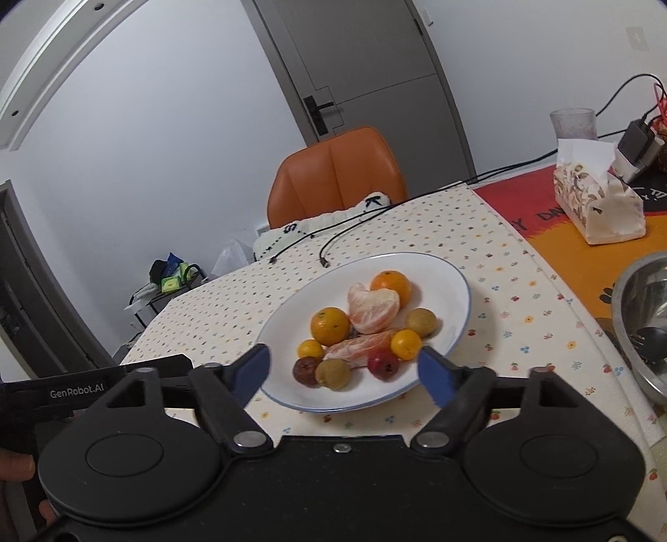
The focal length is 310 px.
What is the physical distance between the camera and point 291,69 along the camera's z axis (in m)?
1.432

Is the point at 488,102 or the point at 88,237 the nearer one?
the point at 488,102

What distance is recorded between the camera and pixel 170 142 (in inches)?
62.84

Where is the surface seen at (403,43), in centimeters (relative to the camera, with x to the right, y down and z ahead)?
(33.6, -129.1, 135.7)

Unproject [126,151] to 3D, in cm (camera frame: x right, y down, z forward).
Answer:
(-144.4, -82.4, 158.6)

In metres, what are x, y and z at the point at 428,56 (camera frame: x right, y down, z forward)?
(0.480, -1.229, 1.388)

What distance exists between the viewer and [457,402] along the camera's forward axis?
0.072 meters

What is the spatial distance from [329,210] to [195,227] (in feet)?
4.176

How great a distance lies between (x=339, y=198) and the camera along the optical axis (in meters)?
0.979

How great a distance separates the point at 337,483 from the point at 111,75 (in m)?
2.435

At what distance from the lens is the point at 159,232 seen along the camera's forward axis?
1870mm

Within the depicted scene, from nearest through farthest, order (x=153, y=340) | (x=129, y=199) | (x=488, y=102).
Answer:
(x=153, y=340) < (x=488, y=102) < (x=129, y=199)

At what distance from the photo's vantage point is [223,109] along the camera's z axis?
1.532 meters

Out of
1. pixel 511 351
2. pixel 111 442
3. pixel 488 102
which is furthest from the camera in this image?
pixel 488 102

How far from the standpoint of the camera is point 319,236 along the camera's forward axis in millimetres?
631

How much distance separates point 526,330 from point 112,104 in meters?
2.395

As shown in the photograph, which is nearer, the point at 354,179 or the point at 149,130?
the point at 354,179

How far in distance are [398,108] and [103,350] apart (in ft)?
10.039

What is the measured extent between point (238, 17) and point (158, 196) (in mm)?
1252

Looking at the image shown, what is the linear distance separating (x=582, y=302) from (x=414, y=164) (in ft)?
5.385

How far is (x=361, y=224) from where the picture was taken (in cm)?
58.5

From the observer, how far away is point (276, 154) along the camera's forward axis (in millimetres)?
1677

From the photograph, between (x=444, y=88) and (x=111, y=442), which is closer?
(x=111, y=442)
